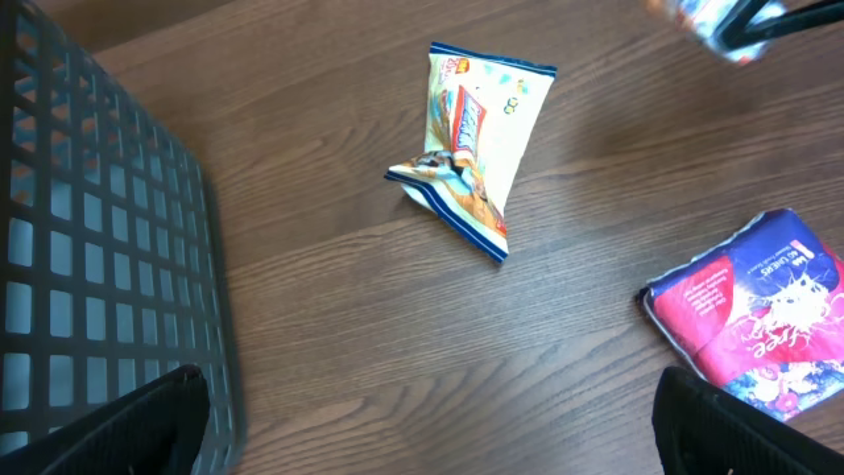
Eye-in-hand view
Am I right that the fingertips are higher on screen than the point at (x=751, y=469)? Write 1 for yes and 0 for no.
1
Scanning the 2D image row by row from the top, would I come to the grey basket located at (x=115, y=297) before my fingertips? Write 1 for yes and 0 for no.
1
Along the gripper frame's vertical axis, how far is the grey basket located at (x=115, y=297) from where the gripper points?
3.3 inches down
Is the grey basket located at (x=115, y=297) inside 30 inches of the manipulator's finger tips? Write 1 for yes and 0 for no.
1
